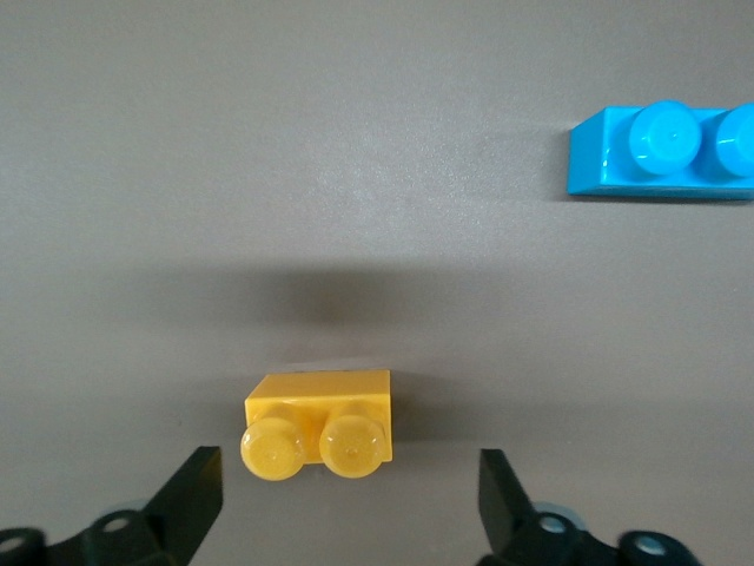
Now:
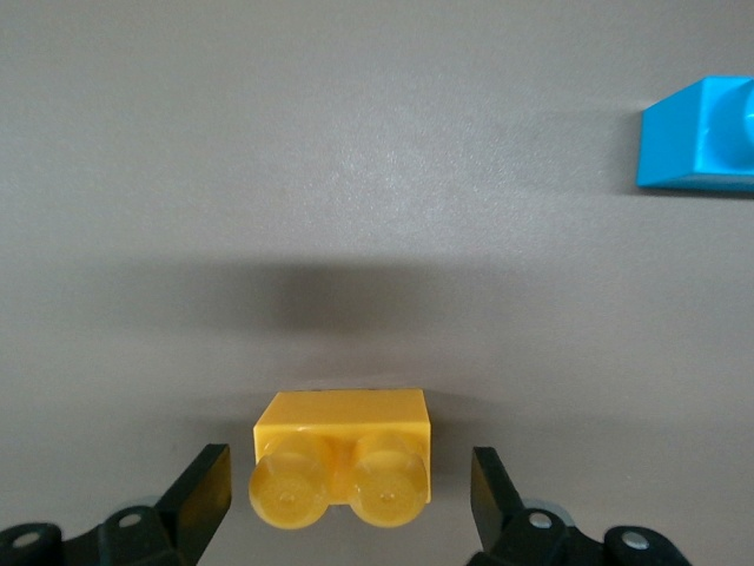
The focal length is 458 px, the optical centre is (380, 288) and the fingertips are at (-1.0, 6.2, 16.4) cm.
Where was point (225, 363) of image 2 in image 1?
[222, 350]
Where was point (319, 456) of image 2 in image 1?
[299, 422]
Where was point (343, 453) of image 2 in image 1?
[319, 419]
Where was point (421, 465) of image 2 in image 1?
[380, 427]
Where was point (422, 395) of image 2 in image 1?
[388, 374]
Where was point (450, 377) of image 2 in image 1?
[415, 359]
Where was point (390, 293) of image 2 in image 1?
[361, 289]
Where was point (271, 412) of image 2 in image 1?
[260, 389]
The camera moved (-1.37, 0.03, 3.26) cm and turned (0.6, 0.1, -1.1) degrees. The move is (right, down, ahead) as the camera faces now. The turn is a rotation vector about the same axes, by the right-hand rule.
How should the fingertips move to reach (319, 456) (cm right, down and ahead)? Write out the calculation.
Match in image 1: (299, 422)
Lens distortion: small
Without the rotation = (299, 422) rotated by (-0.6, -0.1, 1.1) degrees = (295, 426)
Disparity in y = 426 − 456 = -30 px
Pixels from centre = 426 − 288 = 138 px
Depth = (focal length × move down − pixels from centre × move ahead) ÷ disparity = (458 × 0.03 − 138 × 3.26) ÷ (-30) = (13.74 − 449.88) ÷ (-30) = -436.14 ÷ (-30) = 14.5 cm
Right of the camera = (x − centre x) × depth ÷ focal length = (319 − 380) × 14.5 ÷ 458 = -1.9 cm
Down from the camera = (y − centre y) × depth ÷ focal length = (456 − 288) × 14.5 ÷ 458 = 5.3 cm
From the fingertips = (right, down, depth) − fingertips = (-1.9, 5.3, 14.5) − (-1.0, 6.2, 16.4) = (-0.9, -0.9, -1.9) cm
If I closed now, would that point be between the fingertips? maybe
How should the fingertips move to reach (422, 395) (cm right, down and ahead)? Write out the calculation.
Match in image 1: (388, 374)
Lens distortion: small
Without the rotation = (388, 374) rotated by (-0.6, -0.1, 1.1) degrees = (386, 379)
Disparity in x = 386 − 422 = -36 px
Pixels from centre = 386 − 380 = 6 px
Depth = (focal length × move right − pixels from centre × move ahead) ÷ disparity = (458 × (-1.37) − 6 × 3.26) ÷ (-36) = (-627.46 − 19.56) ÷ (-36) = -647.02 ÷ (-36) = 18.0 cm
Right of the camera = (x − centre x) × depth ÷ focal length = (422 − 380) × 18.0 ÷ 458 = 1.7 cm
Down from the camera = (y − centre y) × depth ÷ focal length = (395 − 288) × 18.0 ÷ 458 = 4.2 cm
From the fingertips = (right, down, depth) − fingertips = (1.7, 4.2, 18.0) − (-1.0, 6.2, 16.4) = (2.7, -2.0, 1.6) cm
If I closed now, would that point be between the fingertips? no
